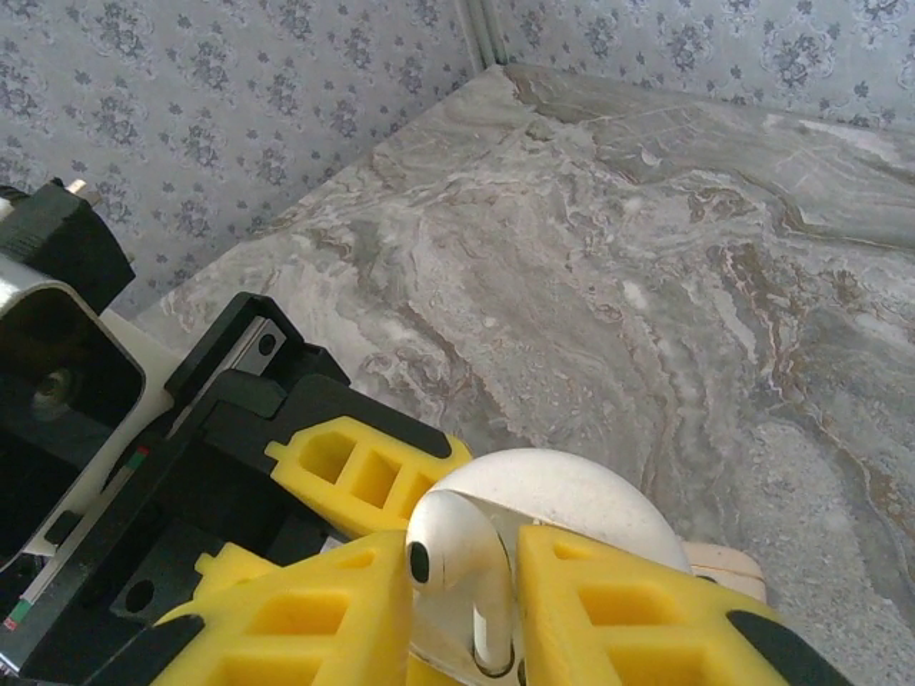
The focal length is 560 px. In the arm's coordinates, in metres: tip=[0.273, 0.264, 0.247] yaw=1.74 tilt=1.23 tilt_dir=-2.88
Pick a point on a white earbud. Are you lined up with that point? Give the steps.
White earbud: at (452, 539)
Spot straight below the gripper: (465, 554)
Gap right in the image ≈ 0.001 m
Gap up in the image ≈ -0.002 m
Image right, in the arm's axes = (cos(yaw), sin(yaw)) = (cos(1.74), sin(1.74)) = (-0.168, 0.986)
Image up, in the arm's axes = (-sin(yaw), cos(yaw)) = (-0.986, -0.168)
Move = gap right * image right + gap up * image up = 0.001 * (-0.168, 0.986) + (-0.002) * (-0.986, -0.168) = (0.002, 0.001) m
Target = tip + move = (0.273, 0.264) + (0.002, 0.001) = (0.275, 0.265) m
Length of the move = sqrt(0.002^2 + 0.001^2) = 0.002 m
Lined up (within 0.02 m)? 0.002 < 0.02, so yes
